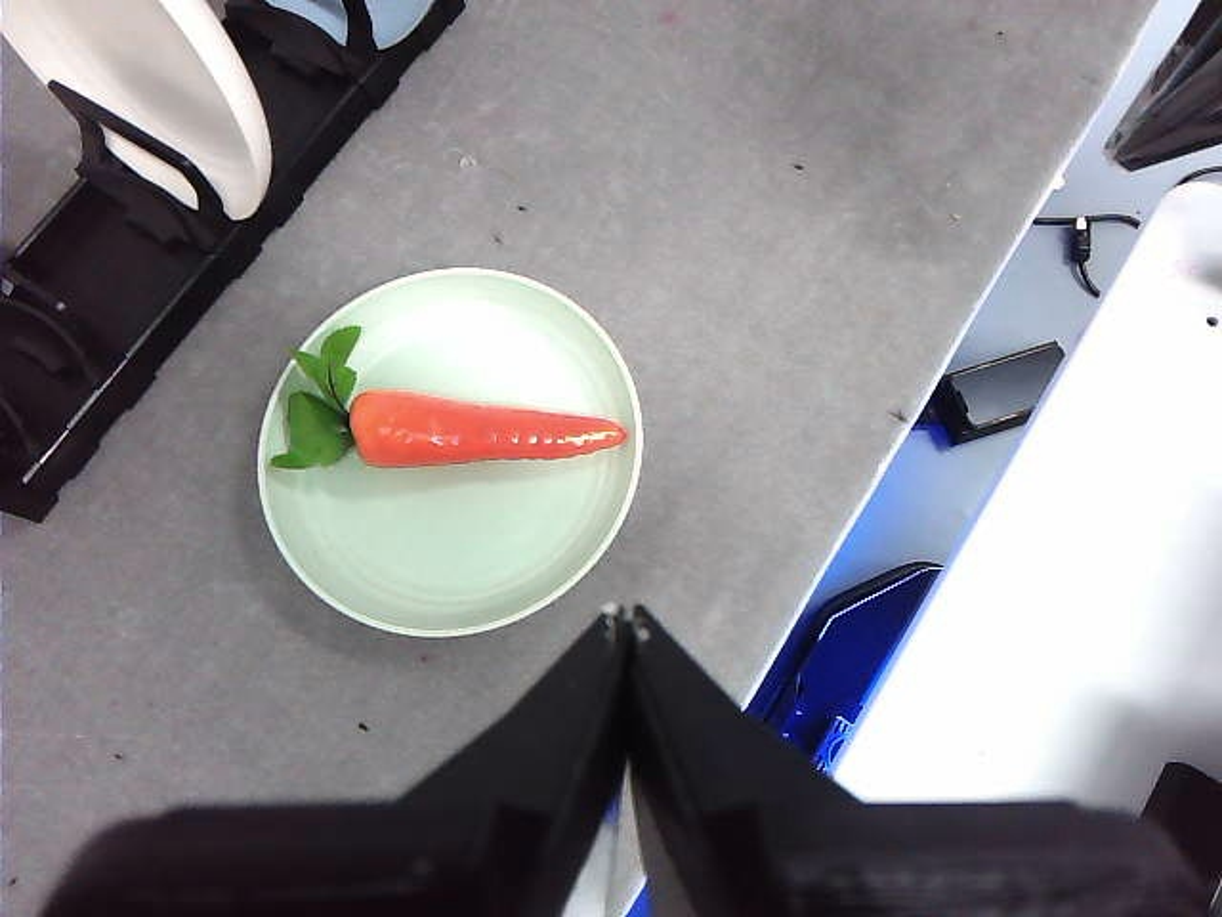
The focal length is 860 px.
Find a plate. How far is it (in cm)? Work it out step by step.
Pixel: (455, 549)
Opposite edges: (449, 270), (449, 635)
Size in the image = 635 - 270 = 365 px
Actual size: about 20.2 cm
Depth = focal length * actual size / size in the image = 860 * 20.2 / 365 = 47.6 cm
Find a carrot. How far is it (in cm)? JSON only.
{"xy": [396, 428], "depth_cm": 44.6}
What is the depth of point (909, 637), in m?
0.421
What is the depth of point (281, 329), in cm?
50.6
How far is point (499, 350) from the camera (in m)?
0.491
